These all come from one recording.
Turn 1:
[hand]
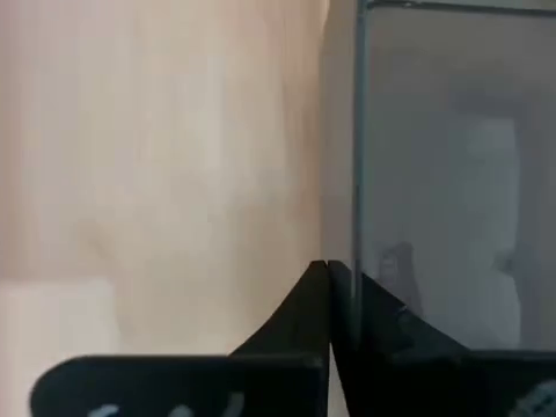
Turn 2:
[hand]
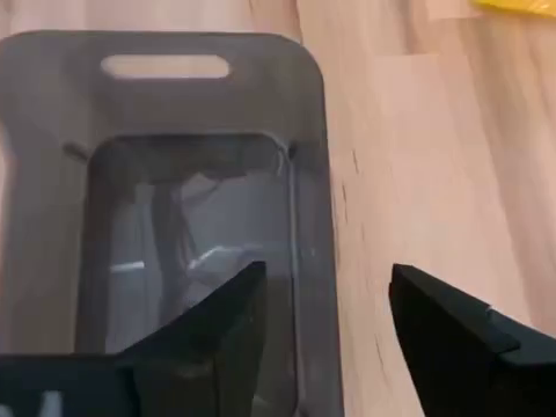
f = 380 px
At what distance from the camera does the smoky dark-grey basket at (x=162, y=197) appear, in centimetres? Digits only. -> 23.1
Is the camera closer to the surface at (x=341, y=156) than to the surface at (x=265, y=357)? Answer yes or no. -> no
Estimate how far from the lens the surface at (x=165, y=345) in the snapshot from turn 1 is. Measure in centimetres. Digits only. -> 15.1
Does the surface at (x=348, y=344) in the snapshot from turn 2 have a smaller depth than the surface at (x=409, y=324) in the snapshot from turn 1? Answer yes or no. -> no
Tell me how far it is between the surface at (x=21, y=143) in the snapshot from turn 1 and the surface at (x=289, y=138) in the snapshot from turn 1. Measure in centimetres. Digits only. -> 10.5
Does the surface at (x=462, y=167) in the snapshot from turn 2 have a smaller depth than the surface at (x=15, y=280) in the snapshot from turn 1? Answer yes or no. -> no
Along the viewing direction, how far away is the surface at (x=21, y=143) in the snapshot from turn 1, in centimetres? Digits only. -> 15.2
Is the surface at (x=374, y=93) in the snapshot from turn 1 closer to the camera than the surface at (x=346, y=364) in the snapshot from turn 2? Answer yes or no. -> yes
